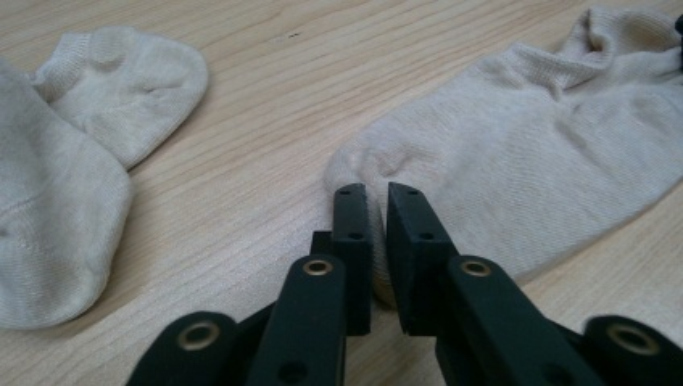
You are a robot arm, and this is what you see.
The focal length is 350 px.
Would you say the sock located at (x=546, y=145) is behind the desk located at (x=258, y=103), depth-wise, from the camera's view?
No.
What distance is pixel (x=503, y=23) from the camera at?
Approximately 17.5 centimetres.
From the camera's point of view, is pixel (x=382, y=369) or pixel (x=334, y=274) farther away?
Pixel (x=382, y=369).
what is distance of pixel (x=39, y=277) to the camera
Approximately 11.1 centimetres.
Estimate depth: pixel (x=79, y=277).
Approximately 11.1 centimetres.
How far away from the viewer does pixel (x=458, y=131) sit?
Approximately 12.2 centimetres.
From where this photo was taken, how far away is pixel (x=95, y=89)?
Approximately 15.6 centimetres.
